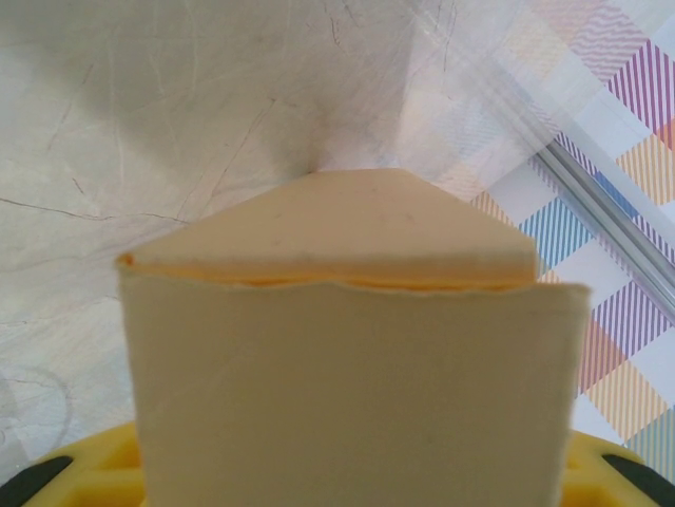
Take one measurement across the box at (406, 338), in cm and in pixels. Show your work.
True span ≈ 5.6 cm
Edges: (127, 338), (582, 338)
Apparent span = 582 - 127 = 455 px
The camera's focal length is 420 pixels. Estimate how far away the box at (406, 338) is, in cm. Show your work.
Distance = focal length * true span / apparent span = 420 * 5.6 / 455 = 5.2 cm
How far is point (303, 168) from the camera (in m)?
0.170
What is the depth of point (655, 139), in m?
0.511
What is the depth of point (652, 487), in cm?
5.6
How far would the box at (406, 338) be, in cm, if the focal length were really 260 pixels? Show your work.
Distance = focal length * true span / apparent span = 260 * 5.6 / 455 = 3.2 cm
